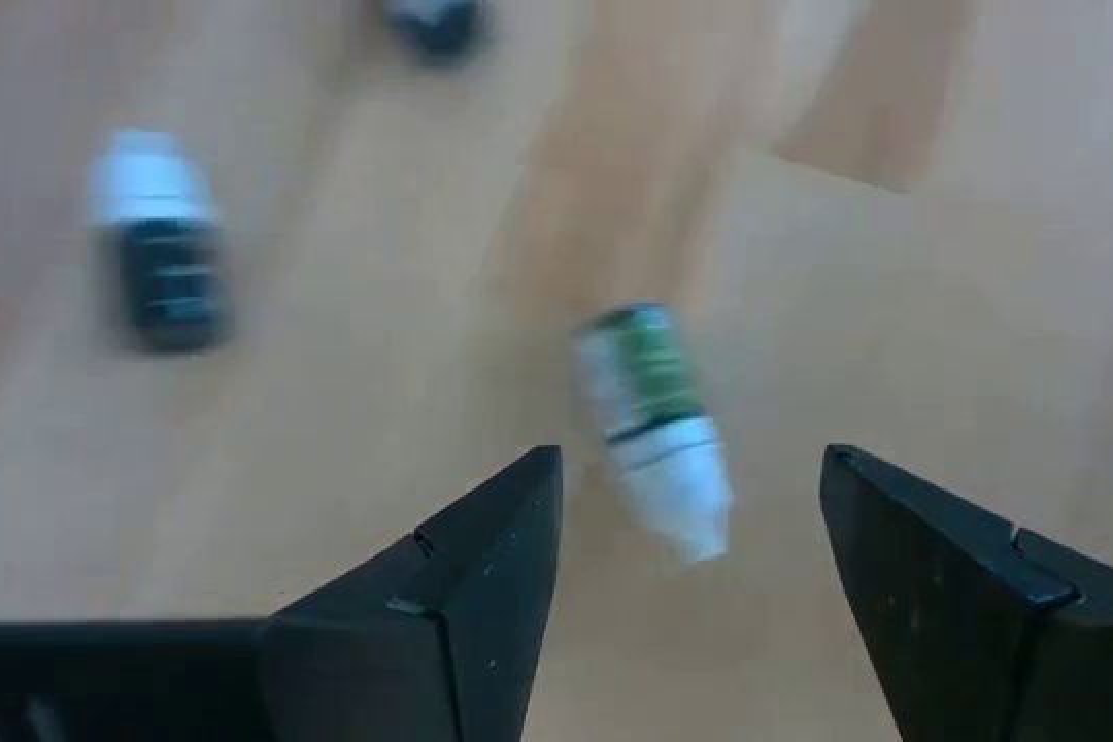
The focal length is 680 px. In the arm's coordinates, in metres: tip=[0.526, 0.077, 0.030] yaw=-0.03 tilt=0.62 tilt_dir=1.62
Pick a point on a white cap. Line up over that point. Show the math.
White cap: pixel (679, 487)
Going straight down, the gripper lands at: (705, 492)
Offset right in the image ≈ -0.005 m
Offset up in the image ≈ 0.001 m
Image right, in the arm's axes = (cos(yaw), sin(yaw)) = (cos(-0.03), sin(-0.03)) = (1.000, -0.030)
Image up, in the arm's axes = (-sin(yaw), cos(yaw)) = (0.030, 1.000)
Move = offset right · image right + offset up · image up = -0.005 · (1.000, -0.030) + 0.001 · (0.030, 1.000) = (-0.005, 0.001) m
New position = tip + move = (0.526, 0.077) + (-0.005, 0.001) = (0.521, 0.078) m
Distance to move = √((-0.005)² + 0.001²) = 0.005 m
Lined up before the move (within 0.02 m)? 0.005 < 0.02, so yes
